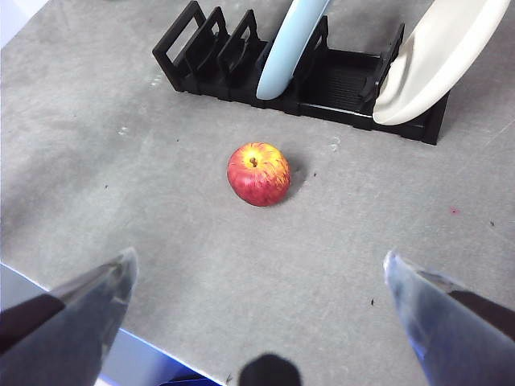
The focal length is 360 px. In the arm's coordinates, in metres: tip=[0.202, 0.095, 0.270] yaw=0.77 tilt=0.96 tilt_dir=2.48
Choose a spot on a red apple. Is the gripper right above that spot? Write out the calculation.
Red apple: at (258, 173)
Spot straight below the gripper: (314, 365)
Gap right in the picture: about -0.044 m
Gap up in the picture: about 0.183 m
Picture right, in the arm's axes = (cos(yaw), sin(yaw)) = (cos(0.77), sin(0.77)) = (0.718, 0.696)
Picture up, in the arm's axes = (-sin(yaw), cos(yaw)) = (-0.696, 0.718)
Move = gap right * picture right + gap up * picture up = -0.044 * (0.718, 0.696) + 0.183 * (-0.696, 0.718) = (-0.159, 0.101) m
Target = tip + move = (0.202, 0.095) + (-0.159, 0.101) = (0.043, 0.196) m
Length of the move = sqrt((-0.159)^2 + 0.101^2) = 0.188 m
Lined up (within 0.02 m)? 0.188 >= 0.02, so no
